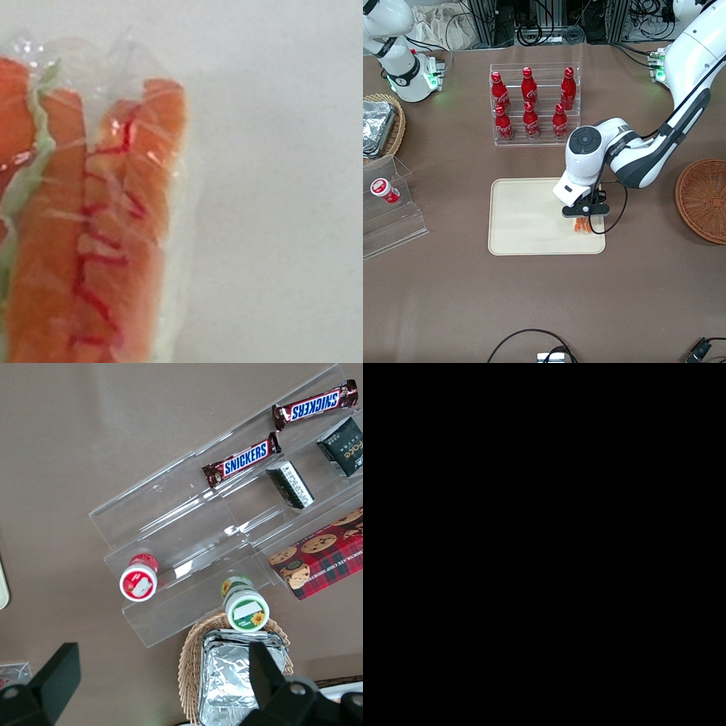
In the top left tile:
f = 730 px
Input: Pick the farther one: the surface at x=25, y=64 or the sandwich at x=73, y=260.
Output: surface at x=25, y=64
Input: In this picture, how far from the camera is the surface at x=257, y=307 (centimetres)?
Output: 25
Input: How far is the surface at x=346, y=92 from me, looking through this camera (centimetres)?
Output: 24
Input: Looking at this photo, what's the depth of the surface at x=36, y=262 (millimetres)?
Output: 119
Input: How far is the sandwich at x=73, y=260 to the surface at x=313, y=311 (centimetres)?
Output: 15
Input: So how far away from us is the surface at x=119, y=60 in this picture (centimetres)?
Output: 23
